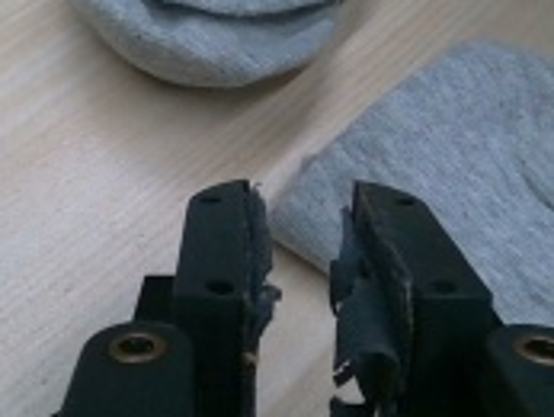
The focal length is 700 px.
The z-distance from the camera to the spot at x=30, y=184 is 6.0 in.
The distance between the lens and the spot at x=414, y=165 is 5.7 in.
Comparing how far the spot at x=376, y=364 and the spot at x=529, y=78 are from the camera, the nearer is the spot at x=376, y=364.
